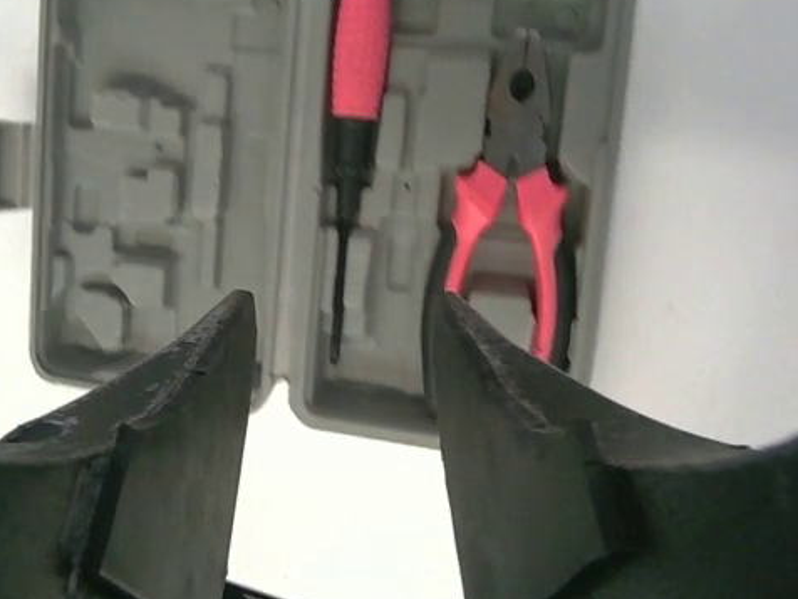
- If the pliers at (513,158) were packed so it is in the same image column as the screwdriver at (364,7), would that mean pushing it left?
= yes
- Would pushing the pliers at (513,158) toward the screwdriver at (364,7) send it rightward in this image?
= no
